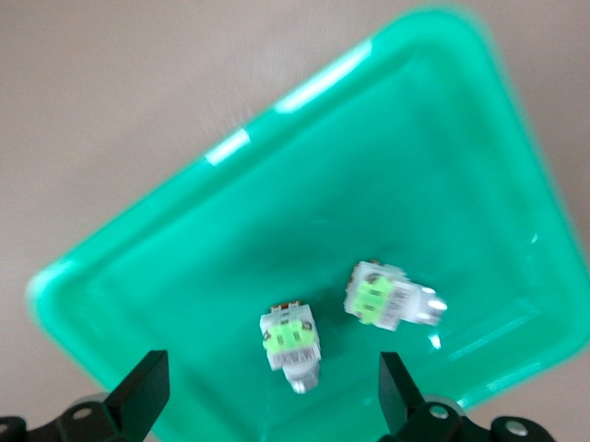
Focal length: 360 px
the green tray at (398, 160) from fingertips, gripper axes	right by 7.9 cm, up by 9.9 cm and forward by 9.0 cm
